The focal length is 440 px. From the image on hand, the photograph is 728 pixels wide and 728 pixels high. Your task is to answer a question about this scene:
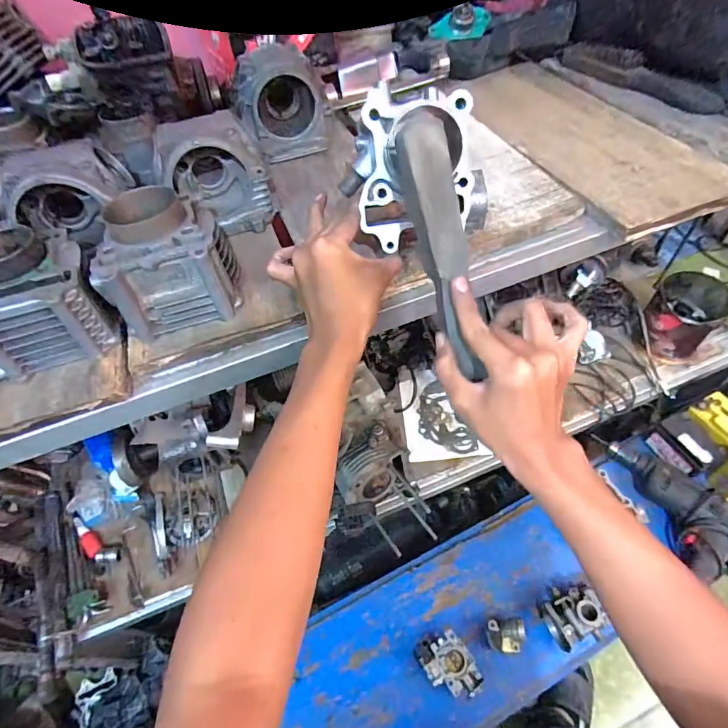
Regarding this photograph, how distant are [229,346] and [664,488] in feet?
2.811

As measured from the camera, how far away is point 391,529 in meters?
1.175

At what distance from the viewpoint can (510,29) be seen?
67.2 cm

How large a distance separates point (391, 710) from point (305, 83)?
94.3 centimetres

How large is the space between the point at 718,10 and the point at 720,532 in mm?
805

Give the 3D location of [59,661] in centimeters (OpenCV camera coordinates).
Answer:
(-51.1, 49.8, 74.2)

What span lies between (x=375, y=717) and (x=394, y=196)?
0.786m

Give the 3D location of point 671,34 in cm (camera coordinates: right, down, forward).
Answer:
(40.1, -43.0, 57.8)

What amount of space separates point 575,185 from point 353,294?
326 mm

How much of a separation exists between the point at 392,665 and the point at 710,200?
80.6cm

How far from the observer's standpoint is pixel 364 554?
1.199 meters

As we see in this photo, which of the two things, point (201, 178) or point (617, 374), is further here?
point (617, 374)

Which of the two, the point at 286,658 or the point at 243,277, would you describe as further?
the point at 243,277

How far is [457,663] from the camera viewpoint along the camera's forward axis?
71.1 cm

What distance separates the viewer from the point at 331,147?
61.1 cm

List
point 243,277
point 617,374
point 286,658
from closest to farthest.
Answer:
point 286,658, point 243,277, point 617,374

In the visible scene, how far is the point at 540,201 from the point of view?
0.483 m

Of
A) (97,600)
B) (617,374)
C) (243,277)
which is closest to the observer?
(243,277)

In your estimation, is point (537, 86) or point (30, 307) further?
point (537, 86)

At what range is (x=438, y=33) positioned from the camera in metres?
0.694

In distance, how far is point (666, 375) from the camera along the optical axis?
103.5 cm

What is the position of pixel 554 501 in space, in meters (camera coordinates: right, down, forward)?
(0.141, 0.102, 0.328)

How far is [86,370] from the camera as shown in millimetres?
389
